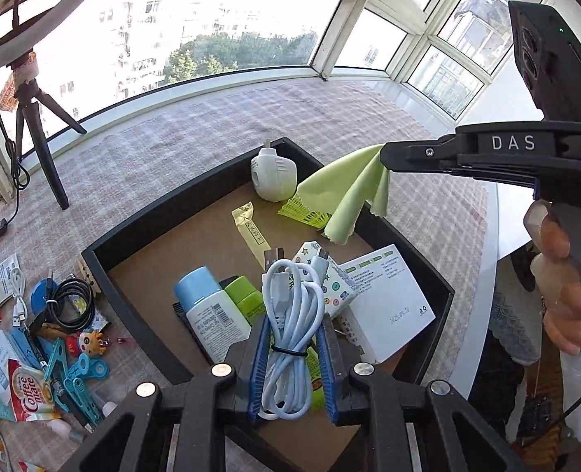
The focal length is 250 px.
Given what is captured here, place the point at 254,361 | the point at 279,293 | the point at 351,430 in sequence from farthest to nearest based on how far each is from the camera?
the point at 351,430
the point at 279,293
the point at 254,361

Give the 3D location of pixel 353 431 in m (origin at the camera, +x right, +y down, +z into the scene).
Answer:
(0.071, 0.219, 0.217)

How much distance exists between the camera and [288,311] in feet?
0.383

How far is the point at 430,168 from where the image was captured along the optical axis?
0.122 m

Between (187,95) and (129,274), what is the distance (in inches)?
15.26

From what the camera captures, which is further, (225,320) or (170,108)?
(170,108)

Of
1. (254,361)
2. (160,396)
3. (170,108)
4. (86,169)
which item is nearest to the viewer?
(160,396)

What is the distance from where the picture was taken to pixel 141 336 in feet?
0.576

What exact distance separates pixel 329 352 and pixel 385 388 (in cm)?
2.9

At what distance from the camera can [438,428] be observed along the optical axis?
0.150 ft

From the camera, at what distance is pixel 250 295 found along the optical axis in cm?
24.1

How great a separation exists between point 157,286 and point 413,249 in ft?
1.084

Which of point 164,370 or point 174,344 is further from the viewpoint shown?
point 174,344

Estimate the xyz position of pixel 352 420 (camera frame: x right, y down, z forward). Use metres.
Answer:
(0.020, 0.058, 0.063)

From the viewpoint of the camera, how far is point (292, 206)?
33.4 centimetres

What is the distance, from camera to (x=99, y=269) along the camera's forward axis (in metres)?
0.192

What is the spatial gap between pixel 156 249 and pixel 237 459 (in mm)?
250

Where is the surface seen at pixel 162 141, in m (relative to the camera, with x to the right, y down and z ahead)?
(-0.210, -0.158, 0.358)

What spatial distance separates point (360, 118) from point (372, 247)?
418mm

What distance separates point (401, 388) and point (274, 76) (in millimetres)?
710

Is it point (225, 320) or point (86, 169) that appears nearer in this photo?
point (225, 320)

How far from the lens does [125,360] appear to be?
0.636 feet

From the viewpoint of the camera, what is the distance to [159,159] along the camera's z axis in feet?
1.114
